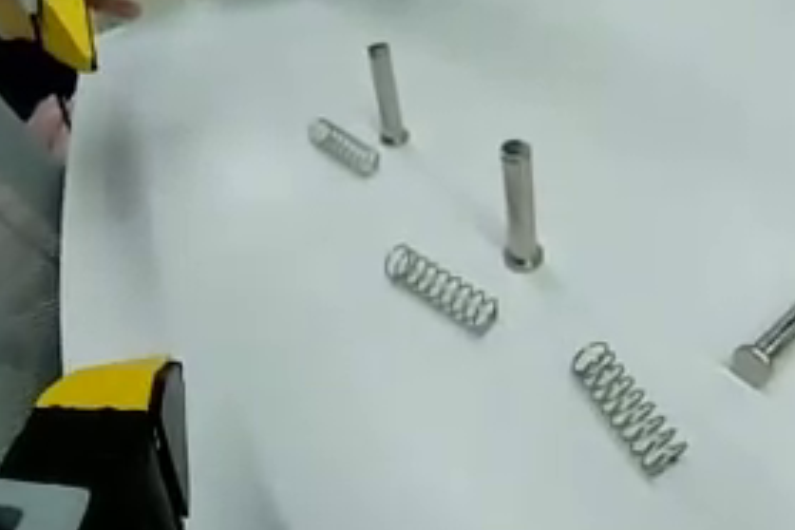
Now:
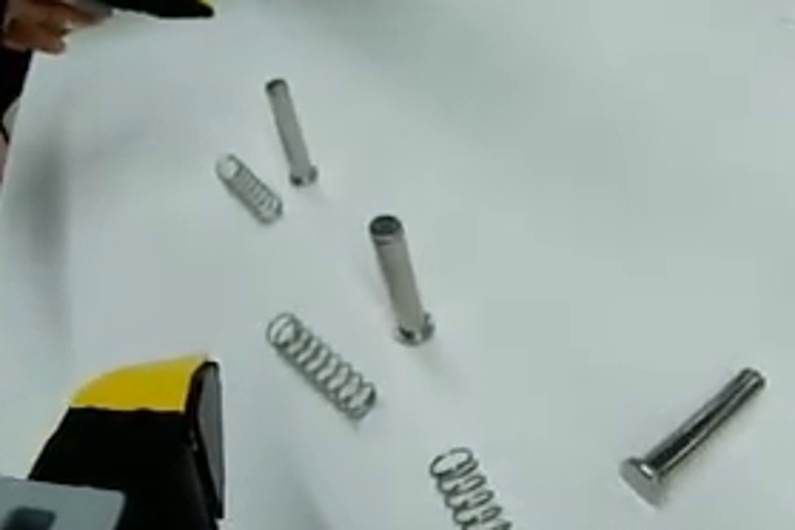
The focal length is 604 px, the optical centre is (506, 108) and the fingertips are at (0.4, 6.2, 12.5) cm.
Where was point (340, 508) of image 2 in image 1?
[464, 415]
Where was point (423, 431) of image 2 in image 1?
[542, 345]
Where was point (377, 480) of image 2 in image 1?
[501, 387]
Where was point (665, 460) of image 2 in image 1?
[769, 346]
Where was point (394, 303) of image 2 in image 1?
[513, 228]
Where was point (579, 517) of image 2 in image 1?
[699, 402]
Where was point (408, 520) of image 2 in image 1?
[533, 422]
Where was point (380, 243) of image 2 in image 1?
[508, 163]
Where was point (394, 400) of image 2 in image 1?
[512, 318]
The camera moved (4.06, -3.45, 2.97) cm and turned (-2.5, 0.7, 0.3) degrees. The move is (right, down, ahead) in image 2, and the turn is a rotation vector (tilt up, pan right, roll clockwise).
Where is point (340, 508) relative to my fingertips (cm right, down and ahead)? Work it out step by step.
In image 1: (464, 415)
Lens distortion: too large to triangulate
Depth by eye ~ 15.9 cm
Right of the camera ~ -5.4 cm
Down from the camera ~ 13.0 cm
Offset = (right, down, depth) - fingertips = (-5.4, 13.0, 15.9) - (0.4, 6.2, 12.5) = (-5.8, 6.8, 3.4) cm
If I closed now, would that point be between the fingertips? no
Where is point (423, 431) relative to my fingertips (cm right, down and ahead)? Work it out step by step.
In image 1: (542, 345)
Lens distortion: too large to triangulate
Depth by eye ~ 18.5 cm
Right of the camera ~ -2.9 cm
Down from the camera ~ 11.1 cm
Offset = (right, down, depth) - fingertips = (-2.9, 11.1, 18.5) - (0.4, 6.2, 12.5) = (-3.3, 4.9, 6.0) cm
If I closed now, would that point be between the fingertips? no
